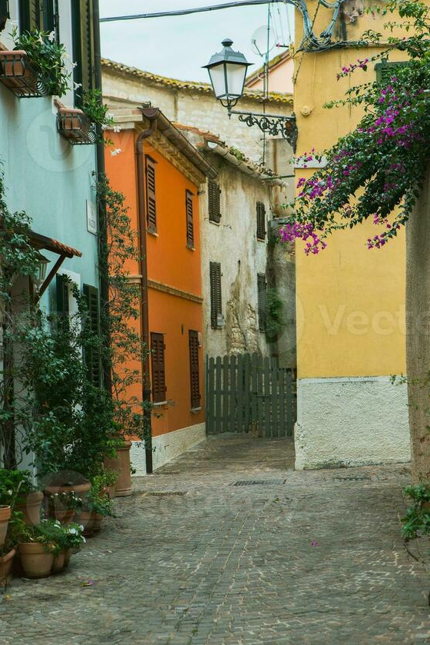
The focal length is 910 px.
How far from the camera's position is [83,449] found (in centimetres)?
870

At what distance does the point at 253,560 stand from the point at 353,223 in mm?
3324

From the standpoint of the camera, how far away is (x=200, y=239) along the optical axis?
20.8 m

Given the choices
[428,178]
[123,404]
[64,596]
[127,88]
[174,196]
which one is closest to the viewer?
[64,596]

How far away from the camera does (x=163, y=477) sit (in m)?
13.5

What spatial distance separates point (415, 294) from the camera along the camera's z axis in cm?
843

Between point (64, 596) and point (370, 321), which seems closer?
point (64, 596)

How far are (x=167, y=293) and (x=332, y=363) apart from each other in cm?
462

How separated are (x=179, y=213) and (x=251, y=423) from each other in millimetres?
5189

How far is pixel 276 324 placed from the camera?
26.2m

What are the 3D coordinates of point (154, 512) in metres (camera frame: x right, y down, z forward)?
(-0.66, 2.07, 9.89)

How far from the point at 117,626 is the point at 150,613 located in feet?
1.15

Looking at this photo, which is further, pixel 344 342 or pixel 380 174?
pixel 344 342

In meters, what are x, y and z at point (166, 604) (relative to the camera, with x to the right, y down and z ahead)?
(-0.32, 1.88, 6.04)

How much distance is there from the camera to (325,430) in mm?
13107

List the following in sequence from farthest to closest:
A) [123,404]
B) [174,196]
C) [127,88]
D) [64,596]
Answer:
[127,88] → [174,196] → [123,404] → [64,596]

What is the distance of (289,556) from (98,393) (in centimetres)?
257

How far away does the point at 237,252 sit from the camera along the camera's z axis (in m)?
23.7

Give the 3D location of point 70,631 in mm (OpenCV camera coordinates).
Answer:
(-867, 1849, 5416)

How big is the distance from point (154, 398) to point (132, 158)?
400cm

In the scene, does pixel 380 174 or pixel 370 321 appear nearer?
pixel 380 174

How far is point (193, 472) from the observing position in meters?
14.3

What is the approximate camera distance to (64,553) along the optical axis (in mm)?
6948
